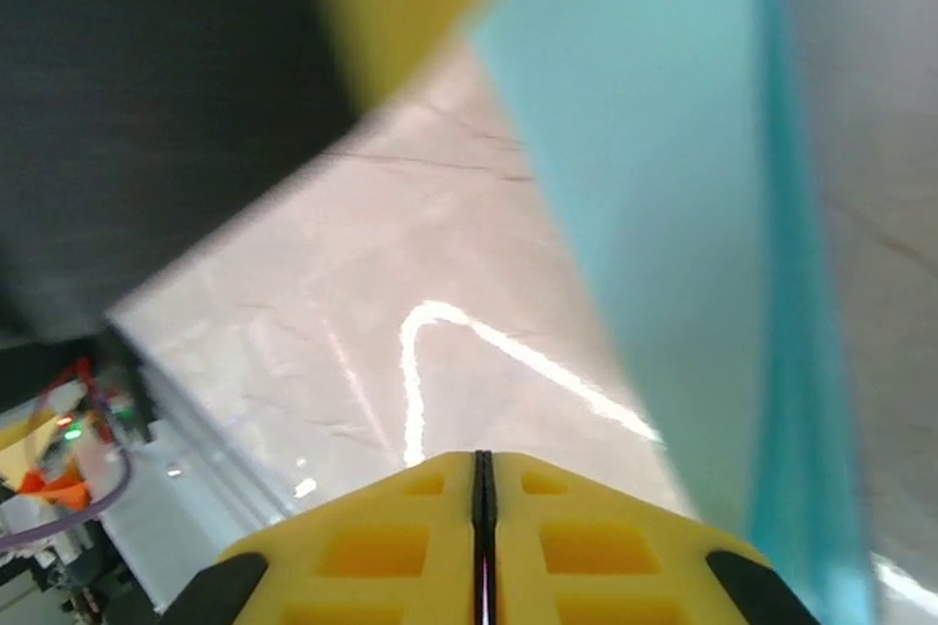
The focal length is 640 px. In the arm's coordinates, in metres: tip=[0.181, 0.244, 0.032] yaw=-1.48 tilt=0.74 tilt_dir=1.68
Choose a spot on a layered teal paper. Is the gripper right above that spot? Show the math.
Layered teal paper: at (632, 43)
Going straight down, the gripper lands at: (583, 398)
Offset right in the image ~ 0.004 m
Offset up in the image ~ 0.060 m
Image right, in the arm's axes = (cos(yaw), sin(yaw)) = (cos(-1.48), sin(-1.48)) = (0.091, -0.996)
Image up, in the arm's axes = (-sin(yaw), cos(yaw)) = (0.996, 0.091)
Move = offset right * image right + offset up * image up = 0.004 * (0.091, -0.996) + 0.060 * (0.996, 0.091) = (0.060, 0.001) m
Goal = tip + move = (0.181, 0.244) + (0.060, 0.001) = (0.241, 0.245) m
Length of the move = sqrt(0.060**2 + 0.001**2) = 0.060 m
Lined up (within 0.02 m)? 0.060 >= 0.02, so no
